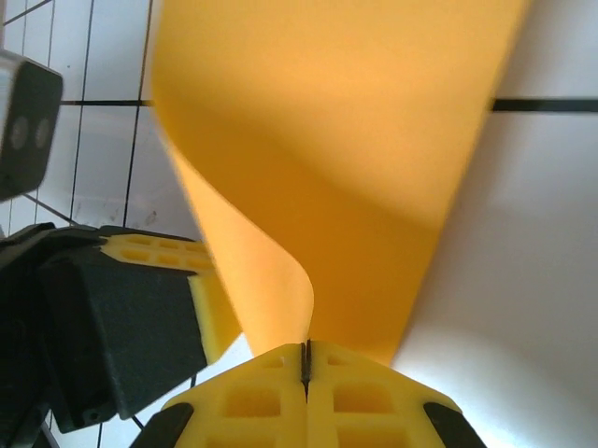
**Question:** What's the camera's distance to point (x=438, y=308)? Give it in centimeters. Roughly is fine.
**Answer:** 11 cm

**Question:** Please determine how far apart point (x=551, y=292) and point (x=482, y=28) are. Give it in centimeters. Roughly is fine.
**Answer:** 7 cm

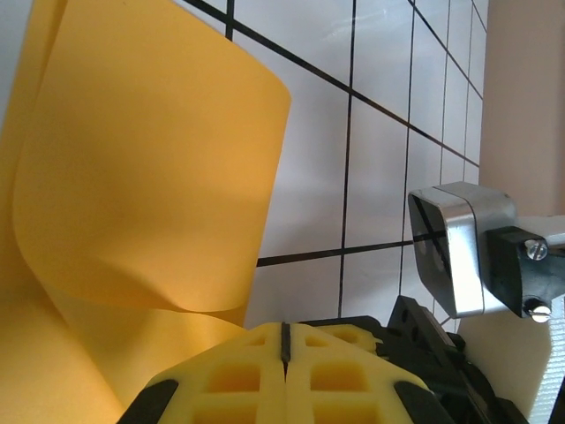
**Question:** What's the camera's distance to point (x=134, y=157)? Give it in centimeters. Roughly is fine.
**Answer:** 11 cm

**Question:** Please determine how far apart point (x=387, y=333) and point (x=134, y=157) are. Give it in centimeters. Roughly is fine.
**Answer:** 12 cm

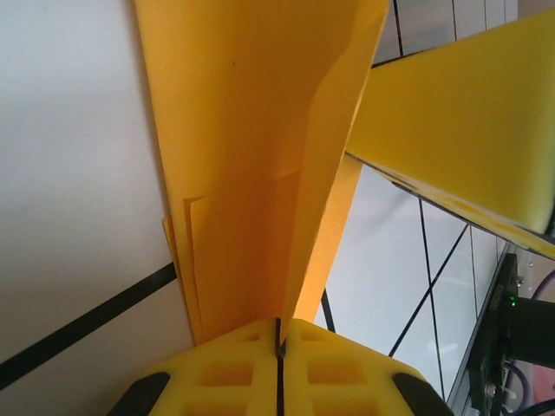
**Question:** What's the camera's distance to point (x=385, y=299)? Give it in centimeters. Roughly is fine.
**Answer:** 16 cm

**Question:** Please determine how far apart point (x=366, y=110) and point (x=146, y=273) are. Give it in centimeters. Roughly is fine.
**Answer:** 6 cm

